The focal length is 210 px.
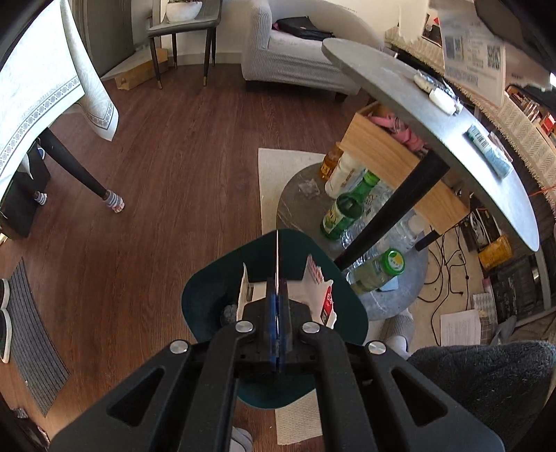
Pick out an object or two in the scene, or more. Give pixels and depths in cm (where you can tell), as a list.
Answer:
- dark green bin [209,296]
- wooden box [382,153]: 29.8 cm
- white box [466,45]

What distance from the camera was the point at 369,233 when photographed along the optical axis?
277 mm

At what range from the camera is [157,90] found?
966 mm

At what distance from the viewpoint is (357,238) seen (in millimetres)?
306

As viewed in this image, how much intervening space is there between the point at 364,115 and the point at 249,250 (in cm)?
29.0

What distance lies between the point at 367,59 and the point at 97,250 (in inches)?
32.31

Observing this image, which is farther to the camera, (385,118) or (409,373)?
(385,118)

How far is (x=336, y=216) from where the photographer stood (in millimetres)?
438

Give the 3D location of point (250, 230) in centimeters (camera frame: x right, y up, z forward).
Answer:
(-7.6, 0.0, 63.7)

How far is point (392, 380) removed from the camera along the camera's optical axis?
0.05 m

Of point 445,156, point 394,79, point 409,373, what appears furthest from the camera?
point 394,79

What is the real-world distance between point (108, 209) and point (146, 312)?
1.290ft

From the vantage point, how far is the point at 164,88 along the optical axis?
98.1 centimetres

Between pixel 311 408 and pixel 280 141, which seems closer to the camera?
pixel 311 408

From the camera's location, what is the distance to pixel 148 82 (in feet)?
3.36

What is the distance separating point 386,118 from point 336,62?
19.7 cm

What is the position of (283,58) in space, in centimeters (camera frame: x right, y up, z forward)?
(3.6, 84.4, 80.2)

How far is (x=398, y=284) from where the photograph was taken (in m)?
0.48
